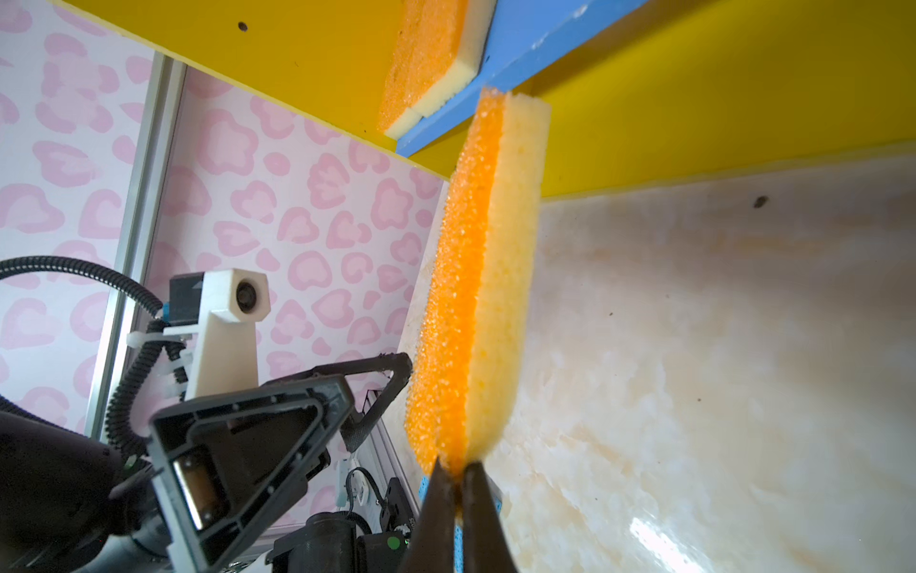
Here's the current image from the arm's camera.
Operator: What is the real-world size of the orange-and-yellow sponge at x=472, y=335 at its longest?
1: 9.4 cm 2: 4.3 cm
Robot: 1
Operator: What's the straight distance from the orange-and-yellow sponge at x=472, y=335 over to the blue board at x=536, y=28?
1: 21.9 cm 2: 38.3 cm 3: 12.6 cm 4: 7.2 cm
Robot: 3
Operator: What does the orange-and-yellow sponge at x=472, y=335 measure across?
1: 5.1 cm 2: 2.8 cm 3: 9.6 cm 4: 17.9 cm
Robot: 2
